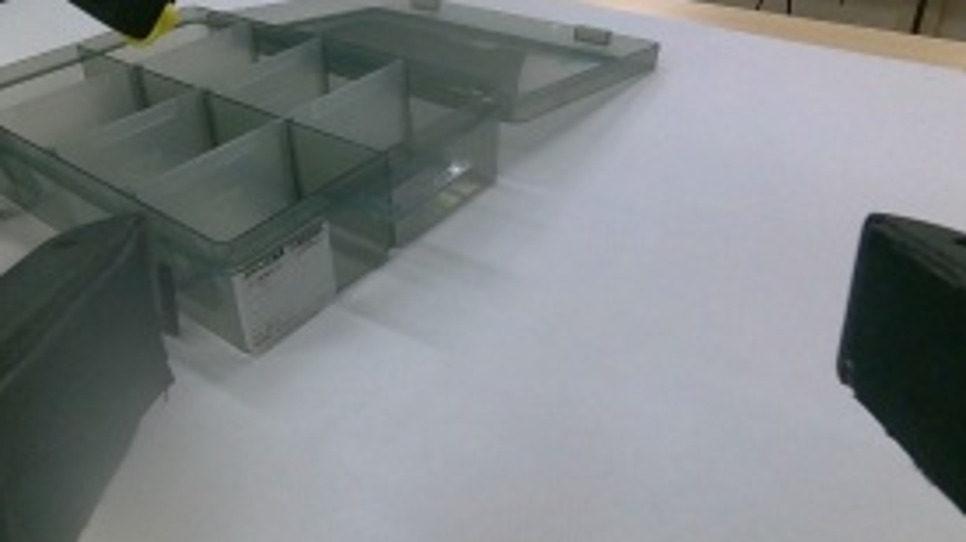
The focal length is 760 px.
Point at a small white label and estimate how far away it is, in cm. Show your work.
Location: (288, 281)
Endpoints: (244, 315), (330, 261)
Size in the image = sqrt((330 - 244)^2 + (315 - 261)^2) = 102 px
Physical size: about 3.1 cm
Distance = focal length * physical size / size in the image = 760 * 3.1 / 102 = 23.1 cm
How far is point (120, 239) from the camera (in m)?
0.083
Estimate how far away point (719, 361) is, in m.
0.211
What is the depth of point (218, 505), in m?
0.181
